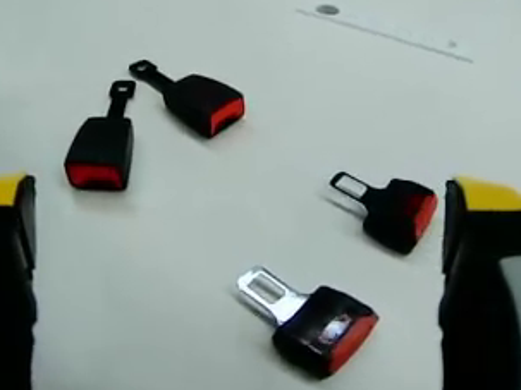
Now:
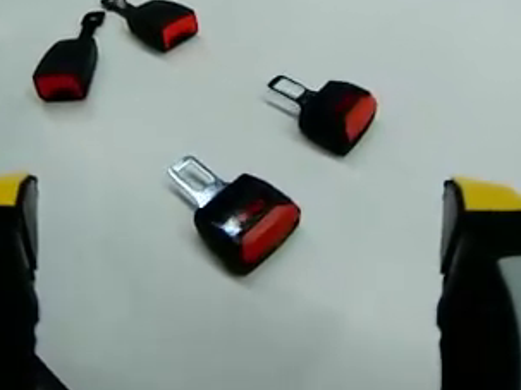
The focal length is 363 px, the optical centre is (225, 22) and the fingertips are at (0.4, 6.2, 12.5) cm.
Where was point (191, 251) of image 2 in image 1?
[265, 360]
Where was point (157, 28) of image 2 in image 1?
[202, 112]
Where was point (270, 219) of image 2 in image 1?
[355, 330]
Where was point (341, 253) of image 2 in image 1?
[410, 349]
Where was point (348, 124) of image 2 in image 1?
[416, 226]
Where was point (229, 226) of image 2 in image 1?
[315, 341]
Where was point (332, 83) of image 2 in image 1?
[396, 181]
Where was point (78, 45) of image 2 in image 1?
[112, 127]
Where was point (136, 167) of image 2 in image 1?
[196, 276]
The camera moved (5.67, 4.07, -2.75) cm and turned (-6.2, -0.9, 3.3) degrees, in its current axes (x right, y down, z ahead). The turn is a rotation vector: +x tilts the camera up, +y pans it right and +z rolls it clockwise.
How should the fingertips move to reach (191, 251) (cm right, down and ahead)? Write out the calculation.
Match in image 1: (265, 360)
Lens distortion: too large to triangulate
Estimated depth ≈ 18.6 cm
Right of the camera ≈ -2.1 cm
Down from the camera ≈ 13.8 cm
From the fingertips = (right, down, depth) − fingertips = (-2.1, 13.8, 18.6) − (0.4, 6.2, 12.5) = (-2.5, 7.6, 6.1) cm
Between the fingers? no
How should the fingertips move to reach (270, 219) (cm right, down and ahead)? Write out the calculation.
Match in image 1: (355, 330)
Lens distortion: too large to triangulate
Estimated depth ≈ 17.6 cm
Right of the camera ≈ 2.4 cm
Down from the camera ≈ 10.7 cm
From the fingertips = (right, down, depth) − fingertips = (2.4, 10.7, 17.6) − (0.4, 6.2, 12.5) = (2.0, 4.5, 5.1) cm
Between the fingers? no
